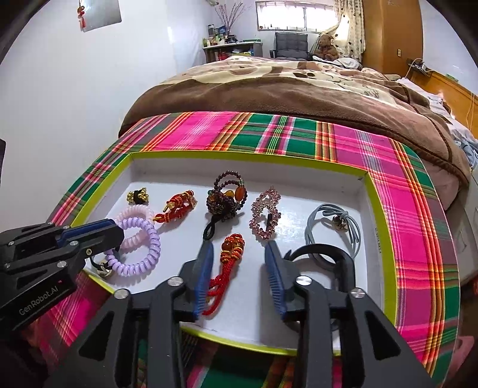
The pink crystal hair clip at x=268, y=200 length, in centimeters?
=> It comes to about 4.4 cm.
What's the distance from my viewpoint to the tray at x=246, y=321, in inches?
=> I'd estimate 4.1 in.
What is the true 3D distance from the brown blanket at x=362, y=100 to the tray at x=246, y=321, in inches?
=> That's roughly 32.2 in.
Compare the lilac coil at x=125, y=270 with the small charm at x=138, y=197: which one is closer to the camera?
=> the lilac coil
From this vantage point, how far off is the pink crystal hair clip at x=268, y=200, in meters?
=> Roughly 0.162 m.
